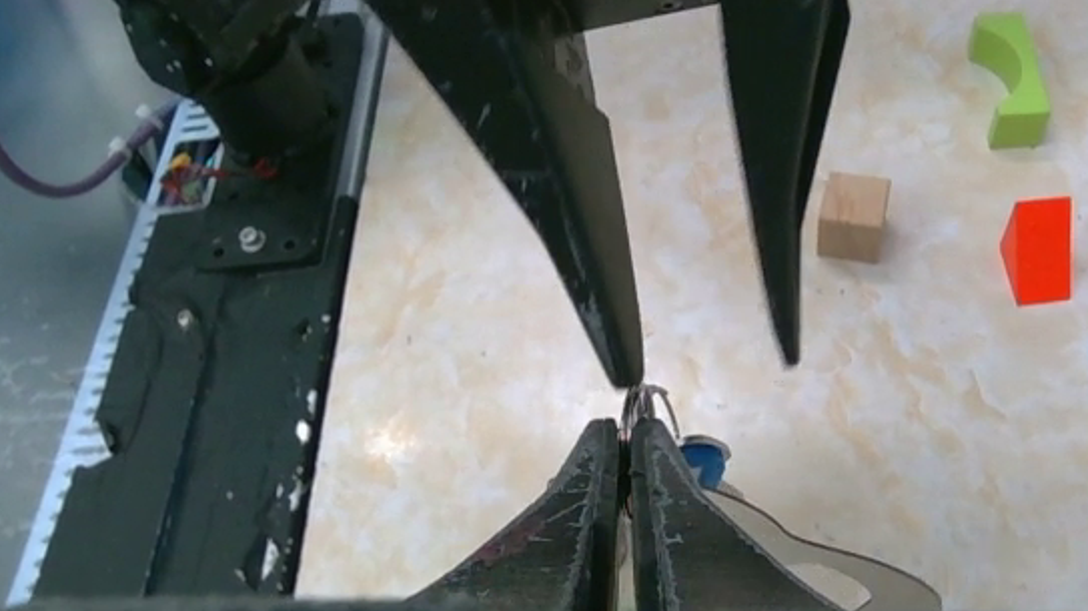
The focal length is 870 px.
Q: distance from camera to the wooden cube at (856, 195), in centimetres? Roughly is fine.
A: About 41 centimetres.
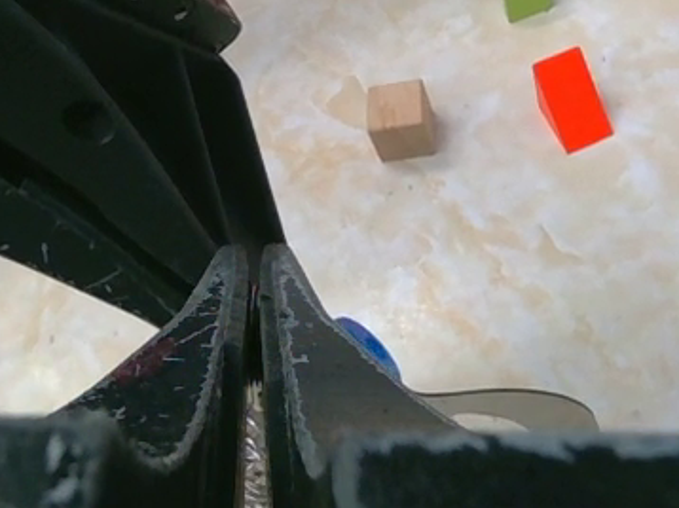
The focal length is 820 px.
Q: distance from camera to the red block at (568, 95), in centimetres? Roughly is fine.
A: About 41 centimetres.
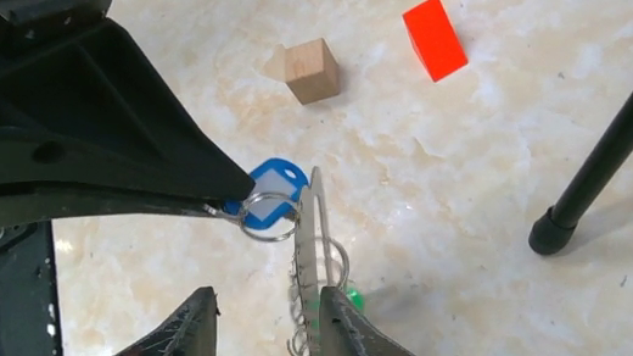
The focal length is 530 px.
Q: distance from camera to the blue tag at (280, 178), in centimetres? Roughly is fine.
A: About 22 centimetres.
